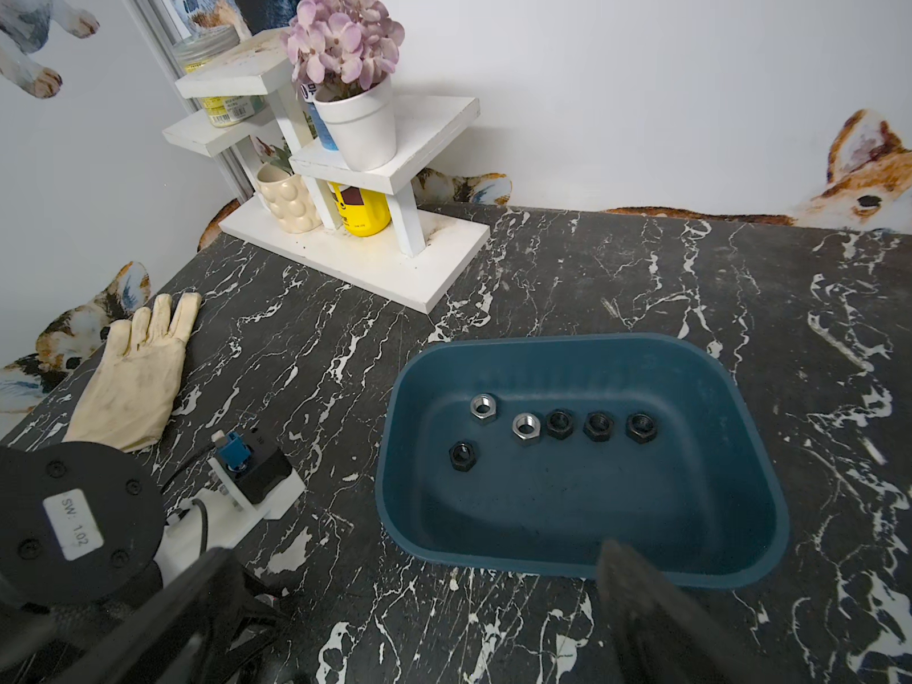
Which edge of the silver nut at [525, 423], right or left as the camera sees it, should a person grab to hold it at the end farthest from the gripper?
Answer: right
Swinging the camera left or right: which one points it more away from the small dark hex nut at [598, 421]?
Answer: left
